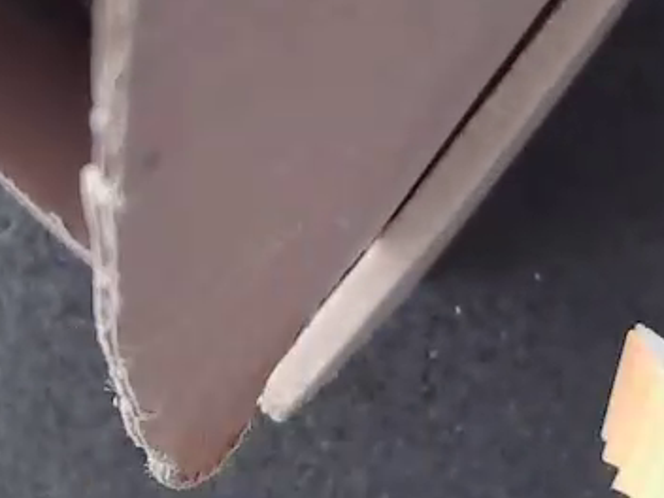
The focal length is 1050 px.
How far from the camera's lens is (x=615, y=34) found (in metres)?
0.210

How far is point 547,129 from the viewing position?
0.717 feet

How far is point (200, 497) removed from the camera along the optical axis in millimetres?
264

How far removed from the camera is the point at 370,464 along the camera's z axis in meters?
0.247

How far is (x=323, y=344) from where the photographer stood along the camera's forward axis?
0.482 feet

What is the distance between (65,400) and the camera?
0.272 metres

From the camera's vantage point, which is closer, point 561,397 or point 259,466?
point 561,397

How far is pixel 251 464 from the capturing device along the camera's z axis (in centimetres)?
25.7

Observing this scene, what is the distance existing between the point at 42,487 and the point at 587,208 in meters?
0.169

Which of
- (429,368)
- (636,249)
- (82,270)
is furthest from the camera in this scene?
(82,270)

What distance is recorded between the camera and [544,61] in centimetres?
13.1

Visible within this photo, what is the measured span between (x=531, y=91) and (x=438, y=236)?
2.4 cm

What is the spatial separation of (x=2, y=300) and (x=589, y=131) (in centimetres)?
16.0

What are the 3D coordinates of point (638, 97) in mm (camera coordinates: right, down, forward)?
(66, -32, 211)

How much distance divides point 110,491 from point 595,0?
7.85 inches

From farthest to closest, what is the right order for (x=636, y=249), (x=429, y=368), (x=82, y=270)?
(x=82, y=270) → (x=429, y=368) → (x=636, y=249)

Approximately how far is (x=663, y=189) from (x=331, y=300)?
0.101 m

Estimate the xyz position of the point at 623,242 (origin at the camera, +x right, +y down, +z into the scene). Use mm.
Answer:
(64, -1, 218)

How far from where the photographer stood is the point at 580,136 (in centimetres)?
21.7

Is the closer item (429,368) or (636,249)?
(636,249)

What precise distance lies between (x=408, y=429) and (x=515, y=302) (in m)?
0.040

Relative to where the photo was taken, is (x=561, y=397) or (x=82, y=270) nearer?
(x=561, y=397)

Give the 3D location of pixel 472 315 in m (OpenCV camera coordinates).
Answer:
(0.032, 0.015, 0.232)
